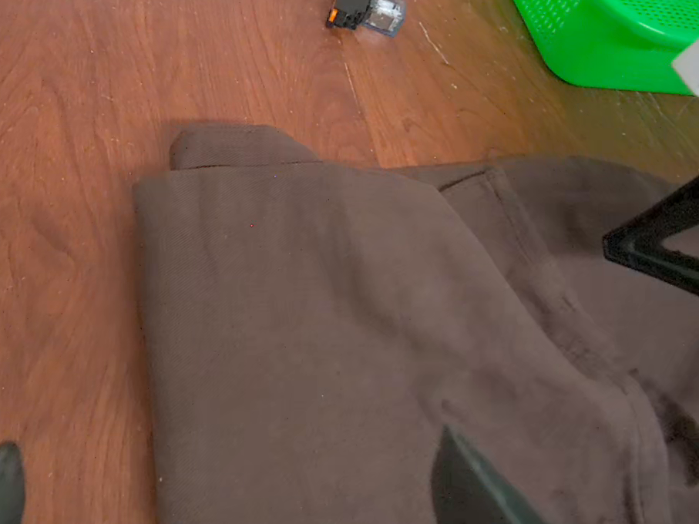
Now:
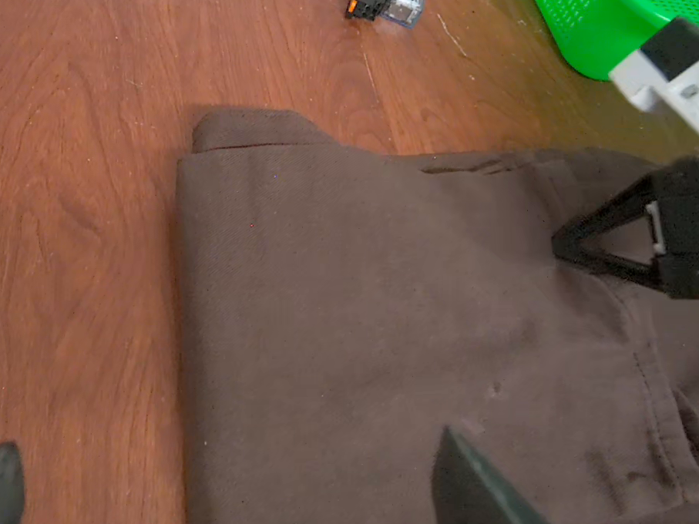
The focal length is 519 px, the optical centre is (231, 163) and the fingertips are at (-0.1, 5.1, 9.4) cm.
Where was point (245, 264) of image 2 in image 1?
[223, 286]
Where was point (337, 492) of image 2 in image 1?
[308, 523]
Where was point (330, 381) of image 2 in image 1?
[304, 406]
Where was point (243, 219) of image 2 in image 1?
[220, 238]
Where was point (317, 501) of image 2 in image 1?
out of view
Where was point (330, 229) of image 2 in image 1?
[310, 247]
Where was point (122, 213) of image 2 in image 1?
[97, 233]
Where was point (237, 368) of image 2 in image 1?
[195, 397]
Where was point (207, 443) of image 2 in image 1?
[163, 479]
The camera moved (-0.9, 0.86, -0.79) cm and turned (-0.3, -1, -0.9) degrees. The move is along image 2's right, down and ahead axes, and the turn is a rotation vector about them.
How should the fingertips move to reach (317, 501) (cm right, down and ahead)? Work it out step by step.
In image 1: out of view, so can't triangulate
Depth ~ 26.9 cm
Right of the camera ~ 4.5 cm
Down from the camera ~ 16.3 cm
Offset = (right, down, depth) - fingertips = (4.5, 16.3, 26.9) - (-0.1, 5.1, 9.4) = (4.6, 11.2, 17.5) cm
Between the fingers? no
